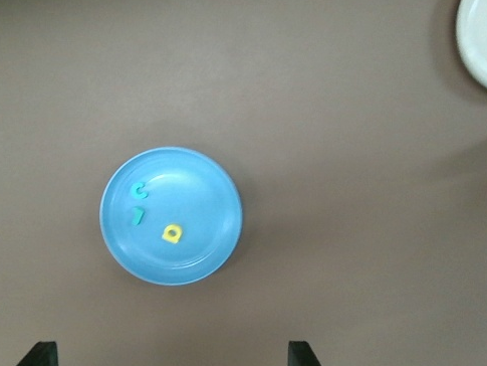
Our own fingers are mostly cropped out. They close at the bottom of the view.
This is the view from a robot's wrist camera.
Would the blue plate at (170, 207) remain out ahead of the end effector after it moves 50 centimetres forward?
no

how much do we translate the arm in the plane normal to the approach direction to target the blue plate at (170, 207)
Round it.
3 centimetres left, then 2 centimetres up

